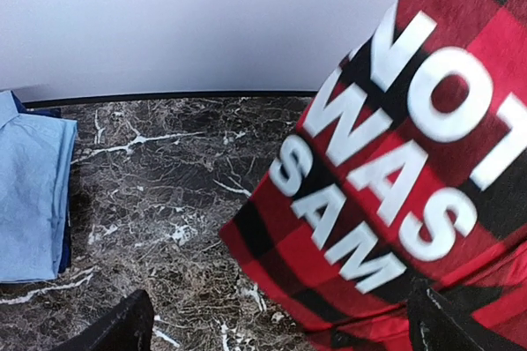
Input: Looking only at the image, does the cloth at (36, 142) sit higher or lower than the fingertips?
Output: In the image, the cloth at (36, 142) appears higher than the fingertips.
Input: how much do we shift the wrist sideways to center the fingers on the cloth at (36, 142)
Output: Centering the tool tip on the cloth at (36, 142) calls for a sideways translation of 27.2cm to the left.
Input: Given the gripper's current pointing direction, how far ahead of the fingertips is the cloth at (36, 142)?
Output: For the fingertips to be even with the cloth at (36, 142), the arm must advance 18.3cm.
